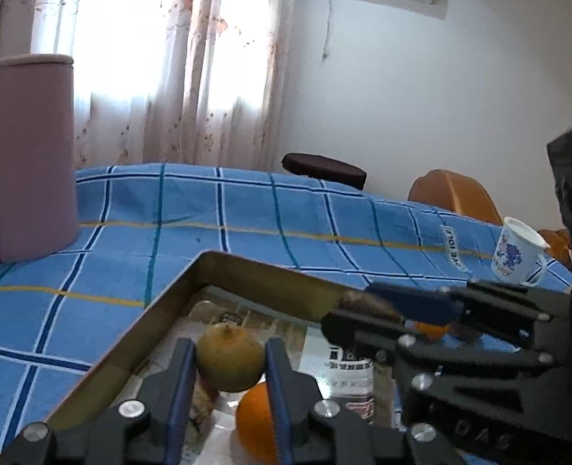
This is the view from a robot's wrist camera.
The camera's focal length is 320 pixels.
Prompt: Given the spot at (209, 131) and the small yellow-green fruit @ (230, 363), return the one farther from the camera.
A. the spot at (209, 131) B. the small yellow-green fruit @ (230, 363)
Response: A

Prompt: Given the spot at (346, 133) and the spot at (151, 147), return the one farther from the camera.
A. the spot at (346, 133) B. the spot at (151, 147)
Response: A

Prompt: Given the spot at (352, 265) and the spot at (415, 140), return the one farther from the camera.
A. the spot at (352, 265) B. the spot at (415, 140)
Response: B

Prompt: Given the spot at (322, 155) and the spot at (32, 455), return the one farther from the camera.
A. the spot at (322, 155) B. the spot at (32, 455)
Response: A

